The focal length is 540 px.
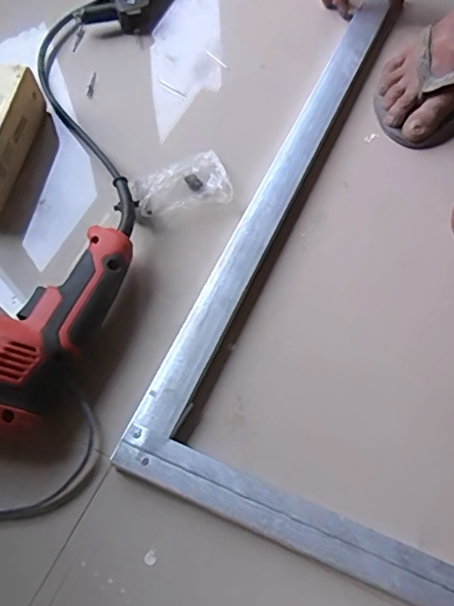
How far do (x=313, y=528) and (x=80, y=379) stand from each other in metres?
0.224

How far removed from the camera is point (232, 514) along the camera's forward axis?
40.8 centimetres

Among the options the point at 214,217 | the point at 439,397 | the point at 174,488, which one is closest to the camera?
the point at 174,488

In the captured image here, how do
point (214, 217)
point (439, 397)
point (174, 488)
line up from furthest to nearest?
point (214, 217)
point (439, 397)
point (174, 488)

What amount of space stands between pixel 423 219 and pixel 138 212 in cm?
29.8

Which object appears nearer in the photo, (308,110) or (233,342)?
(233,342)

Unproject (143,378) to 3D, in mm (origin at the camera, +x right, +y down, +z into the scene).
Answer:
(-68, 63, 457)

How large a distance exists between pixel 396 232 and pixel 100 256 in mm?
301

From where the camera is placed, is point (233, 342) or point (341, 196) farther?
point (341, 196)

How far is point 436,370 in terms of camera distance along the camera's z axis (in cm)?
49.6

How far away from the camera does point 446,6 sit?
0.700m

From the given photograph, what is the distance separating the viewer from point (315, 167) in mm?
573

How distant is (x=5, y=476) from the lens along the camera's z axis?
0.435m

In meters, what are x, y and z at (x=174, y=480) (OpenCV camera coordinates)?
(-0.039, 0.136, 0.417)

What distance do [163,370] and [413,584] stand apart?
251mm

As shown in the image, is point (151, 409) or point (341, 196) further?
point (341, 196)

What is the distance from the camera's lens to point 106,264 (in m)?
0.470

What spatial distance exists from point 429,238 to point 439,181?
0.070 m

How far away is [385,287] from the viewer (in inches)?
21.07

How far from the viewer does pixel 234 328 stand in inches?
19.40

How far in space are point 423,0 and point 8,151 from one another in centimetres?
54.2

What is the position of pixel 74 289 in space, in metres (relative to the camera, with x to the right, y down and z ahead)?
(-0.124, -0.010, 0.460)

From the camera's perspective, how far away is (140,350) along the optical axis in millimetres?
474
